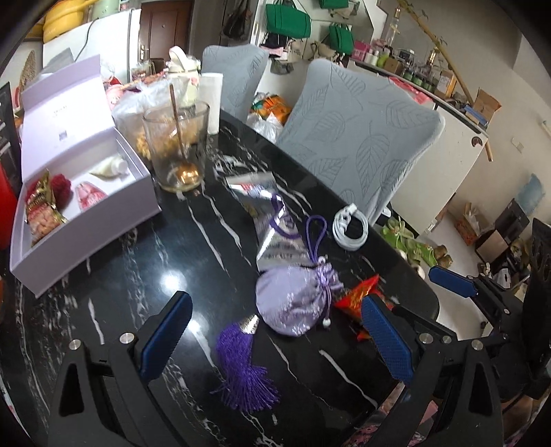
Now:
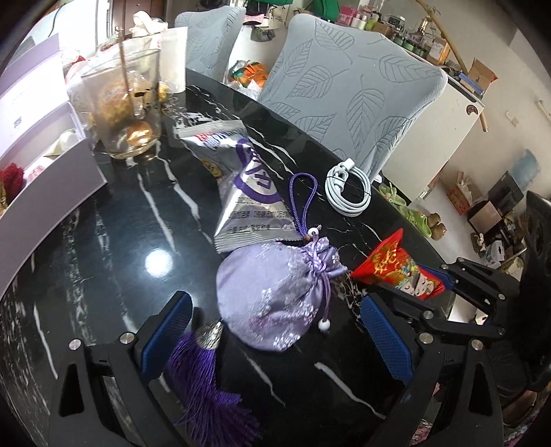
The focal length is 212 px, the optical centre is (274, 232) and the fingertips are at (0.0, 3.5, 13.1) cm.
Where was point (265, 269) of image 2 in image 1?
[289, 281]
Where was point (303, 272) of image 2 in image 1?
[314, 284]
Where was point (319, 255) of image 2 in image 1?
[324, 275]
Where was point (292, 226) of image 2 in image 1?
[307, 256]
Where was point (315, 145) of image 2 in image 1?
[326, 192]
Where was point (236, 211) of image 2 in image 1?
[271, 244]
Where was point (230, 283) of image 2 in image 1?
[266, 290]
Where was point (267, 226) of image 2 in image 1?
[290, 254]
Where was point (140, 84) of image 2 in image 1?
[186, 126]
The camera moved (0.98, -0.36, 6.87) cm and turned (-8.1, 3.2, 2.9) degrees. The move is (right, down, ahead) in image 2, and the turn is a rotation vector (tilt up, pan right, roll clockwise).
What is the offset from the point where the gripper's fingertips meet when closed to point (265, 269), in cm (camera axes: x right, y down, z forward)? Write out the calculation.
Match in image 1: (289, 281)
Lens distortion: small
Corrected for the turn = (289, 281) rotated by (8.1, -3.2, -2.9) degrees = (279, 250)
Shift in y = 250 - 269 = -19 px
Pixels from centre = 250 - 232 = 18 px
Depth = (focal length * move down - pixels from centre * move ahead) / shift = (212 * (-0.36) - 18 * 6.87) / (-19) = (-76.32 - 123.66) / (-19) = -199.98 / (-19) = 10.5 cm
Right of the camera = (x - centre x) * depth / focal length = (265 - 274) * 10.5 / 212 = -0.4 cm
Down from the camera = (y - centre y) * depth / focal length = (269 - 232) * 10.5 / 212 = 1.8 cm
From the fingertips = (right, down, depth) - fingertips = (-0.4, 1.8, 10.5) - (0.0, 3.5, 13.1) = (-0.4, -1.7, -2.6) cm
Between the fingers? no
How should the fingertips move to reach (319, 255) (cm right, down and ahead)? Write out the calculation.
Match in image 1: (324, 275)
Lens distortion: too large to triangulate
Depth by eye ≈ 12.5 cm
Right of the camera = (x - centre x) * depth / focal length = (319 - 274) * 12.5 / 212 = 2.7 cm
Down from the camera = (y - centre y) * depth / focal length = (255 - 232) * 12.5 / 212 = 1.4 cm
From the fingertips = (right, down, depth) - fingertips = (2.7, 1.4, 12.5) - (0.0, 3.5, 13.1) = (2.7, -2.1, -0.6) cm
Between the fingers? no
